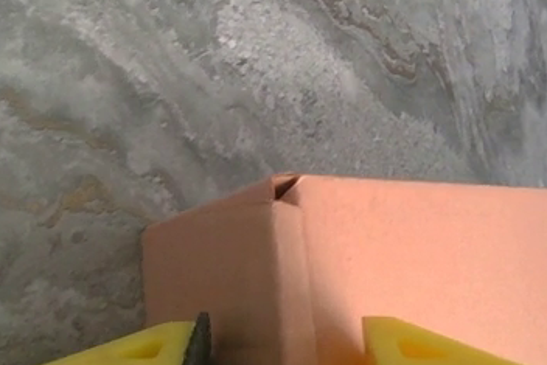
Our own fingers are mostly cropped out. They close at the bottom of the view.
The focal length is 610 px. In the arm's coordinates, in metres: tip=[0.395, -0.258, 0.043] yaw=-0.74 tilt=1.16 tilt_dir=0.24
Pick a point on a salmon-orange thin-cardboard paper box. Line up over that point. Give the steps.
Salmon-orange thin-cardboard paper box: pixel (516, 272)
Going straight down, the gripper lands at: (275, 354)
Offset right in the picture ≈ 0.062 m
Offset up in the picture ≈ 0.019 m
Picture right, in the arm's axes = (cos(yaw), sin(yaw)) = (cos(-0.74), sin(-0.74)) = (0.738, -0.674)
Picture up, in the arm's axes = (-sin(yaw), cos(yaw)) = (0.674, 0.738)
Move = offset right * picture right + offset up * picture up = 0.062 * (0.738, -0.674) + 0.019 * (0.674, 0.738) = (0.059, -0.028) m
Target = tip + move = (0.395, -0.258) + (0.059, -0.028) = (0.454, -0.286) m
Length of the move = sqrt(0.059^2 + (-0.028)^2) = 0.065 m
Lined up already (within 0.02 m)? 0.065 >= 0.02, so no
